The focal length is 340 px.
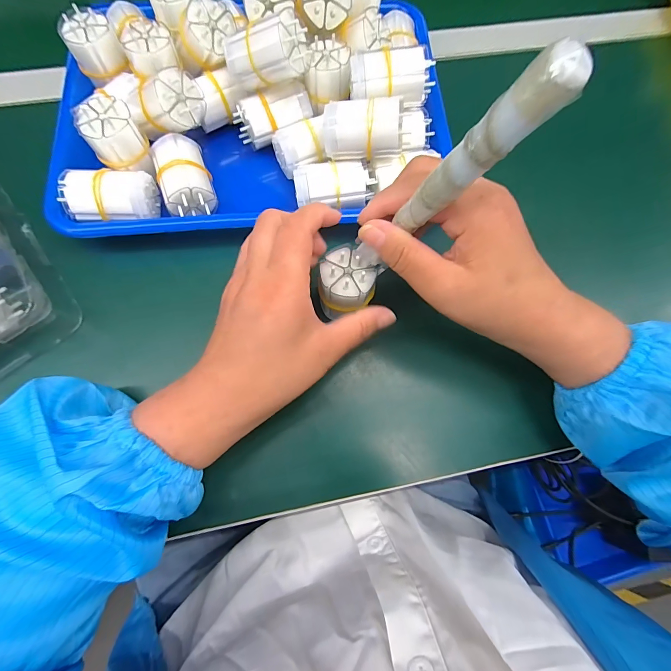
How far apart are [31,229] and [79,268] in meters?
0.06

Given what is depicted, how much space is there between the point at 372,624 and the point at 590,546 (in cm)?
51.8

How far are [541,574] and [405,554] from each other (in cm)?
9.6

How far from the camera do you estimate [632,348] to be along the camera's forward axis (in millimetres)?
201

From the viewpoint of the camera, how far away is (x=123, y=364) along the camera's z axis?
0.28m

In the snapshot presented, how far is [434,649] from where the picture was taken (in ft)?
0.62

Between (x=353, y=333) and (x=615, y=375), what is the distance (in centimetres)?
15.5

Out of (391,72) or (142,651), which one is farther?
(142,651)

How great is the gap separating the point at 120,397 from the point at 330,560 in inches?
8.43

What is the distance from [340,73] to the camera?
0.28 m

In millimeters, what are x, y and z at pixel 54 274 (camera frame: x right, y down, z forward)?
(-226, -49, 276)

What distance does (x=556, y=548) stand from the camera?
1.577 ft

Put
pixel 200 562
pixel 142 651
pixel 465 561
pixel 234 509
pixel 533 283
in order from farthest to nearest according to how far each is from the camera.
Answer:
1. pixel 200 562
2. pixel 142 651
3. pixel 234 509
4. pixel 465 561
5. pixel 533 283

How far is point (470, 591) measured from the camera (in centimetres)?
19.4

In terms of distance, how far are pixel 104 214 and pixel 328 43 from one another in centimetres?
22.3

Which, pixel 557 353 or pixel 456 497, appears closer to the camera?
pixel 557 353

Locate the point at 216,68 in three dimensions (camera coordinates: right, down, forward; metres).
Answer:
(-0.102, -0.229, 0.293)

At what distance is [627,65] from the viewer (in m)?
0.41

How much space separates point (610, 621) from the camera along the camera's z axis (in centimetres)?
19.5

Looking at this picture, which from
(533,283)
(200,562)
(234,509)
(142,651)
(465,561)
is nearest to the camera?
(533,283)

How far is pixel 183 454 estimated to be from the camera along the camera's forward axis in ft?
0.62

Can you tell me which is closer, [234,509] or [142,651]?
[234,509]

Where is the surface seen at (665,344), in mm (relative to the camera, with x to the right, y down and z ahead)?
(193, 5, 200)
